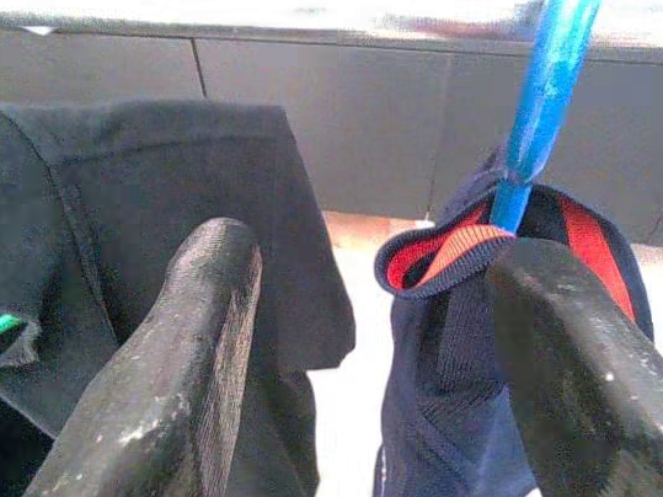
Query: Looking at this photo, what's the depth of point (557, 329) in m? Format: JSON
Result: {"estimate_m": 0.069}
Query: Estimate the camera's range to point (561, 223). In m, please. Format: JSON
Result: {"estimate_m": 0.133}
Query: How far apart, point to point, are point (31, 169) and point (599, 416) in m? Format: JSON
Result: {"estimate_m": 0.155}
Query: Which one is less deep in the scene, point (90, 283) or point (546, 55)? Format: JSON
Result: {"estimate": "point (546, 55)"}
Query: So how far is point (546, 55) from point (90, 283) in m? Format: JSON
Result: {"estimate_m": 0.145}
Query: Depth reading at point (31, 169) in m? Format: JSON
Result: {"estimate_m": 0.145}
